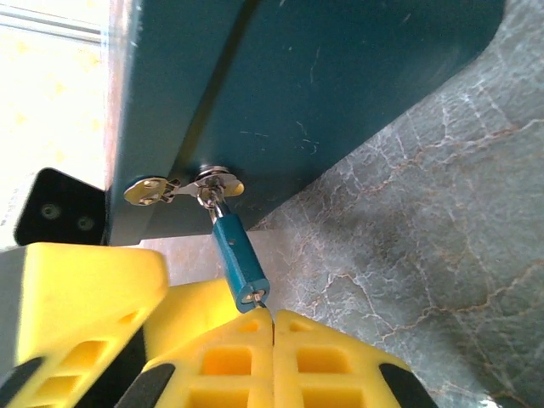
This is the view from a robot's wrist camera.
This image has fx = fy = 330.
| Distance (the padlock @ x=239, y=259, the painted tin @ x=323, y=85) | 6cm |
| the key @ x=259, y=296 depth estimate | 11cm |
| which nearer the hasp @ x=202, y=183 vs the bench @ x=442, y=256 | the bench |
